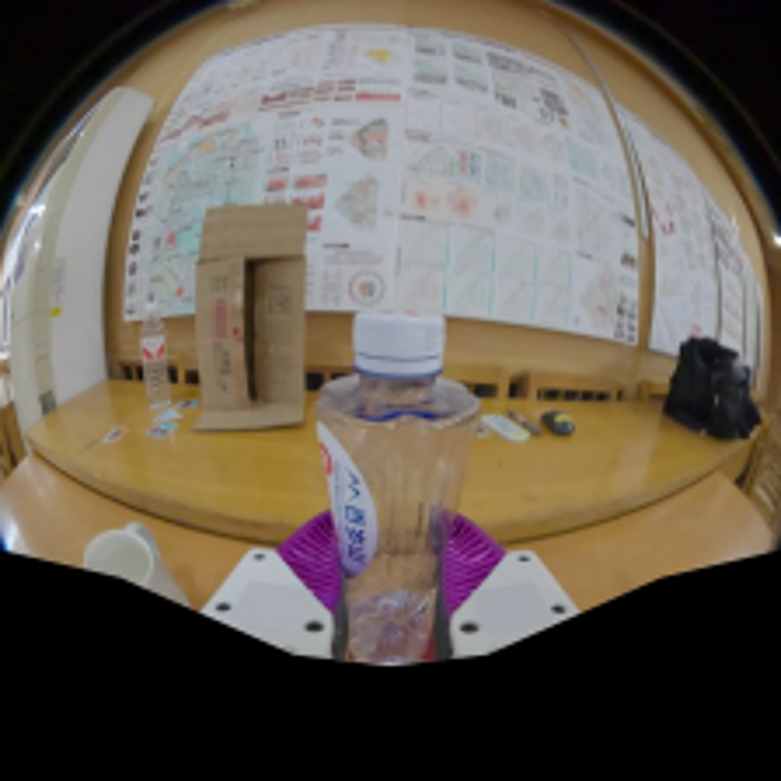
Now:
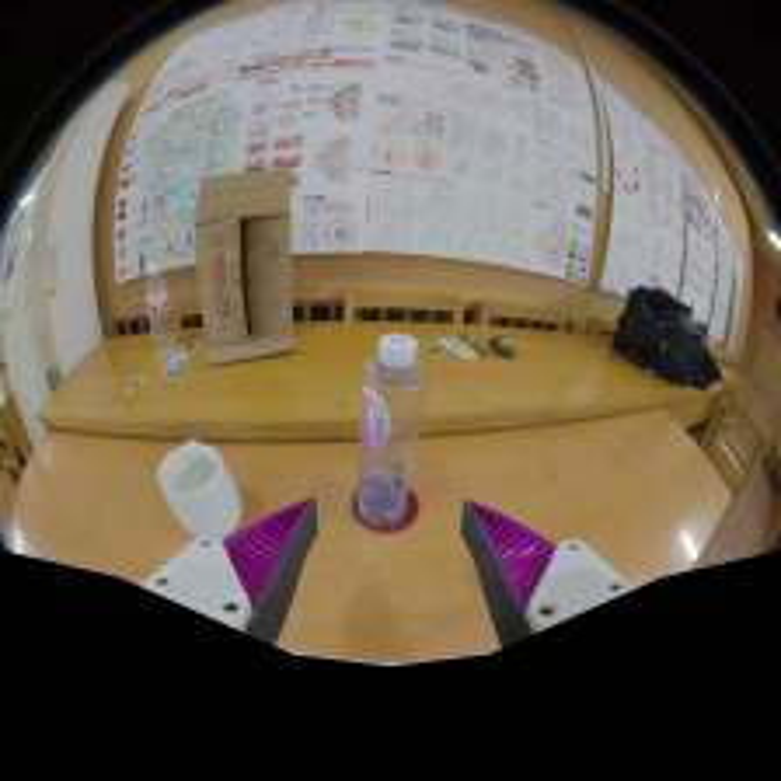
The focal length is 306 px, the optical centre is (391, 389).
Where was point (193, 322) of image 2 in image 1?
[199, 379]
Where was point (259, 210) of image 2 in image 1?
[269, 251]
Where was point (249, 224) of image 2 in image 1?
[258, 268]
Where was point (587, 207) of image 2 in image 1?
[631, 255]
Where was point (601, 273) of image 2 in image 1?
[650, 330]
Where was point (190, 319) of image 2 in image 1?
[196, 375]
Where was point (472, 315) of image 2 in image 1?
[518, 388]
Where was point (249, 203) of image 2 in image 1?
[258, 241]
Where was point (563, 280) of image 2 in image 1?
[612, 341]
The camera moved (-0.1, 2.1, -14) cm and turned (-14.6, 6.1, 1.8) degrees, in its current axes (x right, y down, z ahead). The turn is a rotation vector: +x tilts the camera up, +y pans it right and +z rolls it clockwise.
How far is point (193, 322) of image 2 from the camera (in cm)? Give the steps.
Match in image 1: (199, 379)
Lens distortion: too large to triangulate
Depth by eye: about 77.7 cm
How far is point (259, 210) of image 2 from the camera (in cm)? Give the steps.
Match in image 1: (269, 251)
Lens distortion: too large to triangulate
Depth by eye: about 52.4 cm
